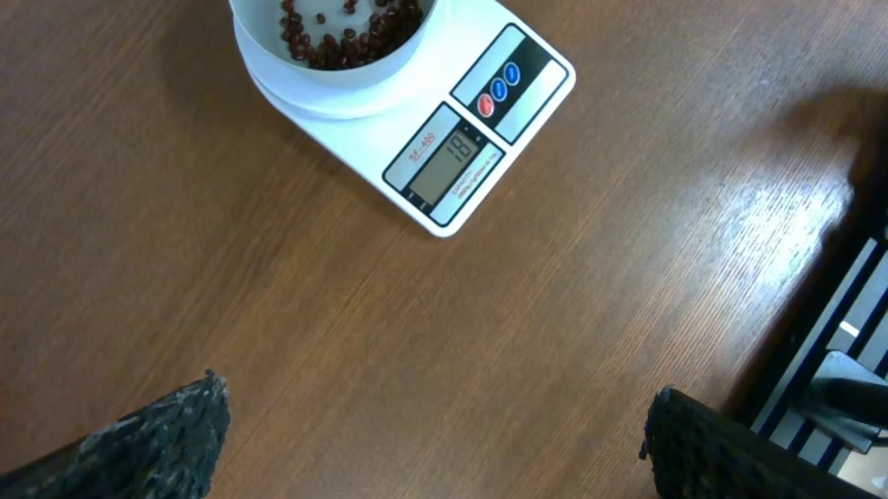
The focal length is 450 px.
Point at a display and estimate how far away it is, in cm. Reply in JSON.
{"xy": [458, 151], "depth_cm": 30.4}
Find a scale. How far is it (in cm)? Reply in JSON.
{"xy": [430, 130], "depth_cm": 30.2}
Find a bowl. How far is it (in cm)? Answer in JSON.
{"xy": [254, 27], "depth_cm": 25.4}
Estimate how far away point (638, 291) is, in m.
0.313
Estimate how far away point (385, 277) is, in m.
0.313
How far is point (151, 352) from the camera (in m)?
0.308
